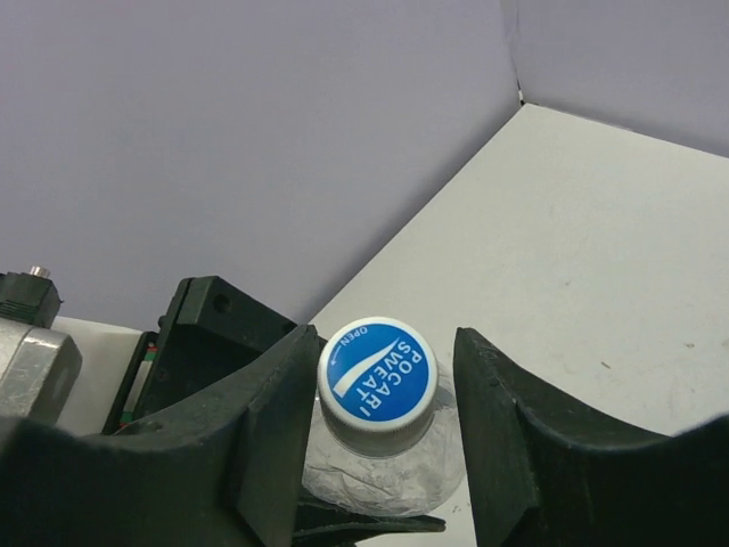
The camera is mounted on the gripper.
Q: How far do the fingertips need to slide left or right to match up with the bottle at (371,350)?
A: About 0.2 cm left, I think.
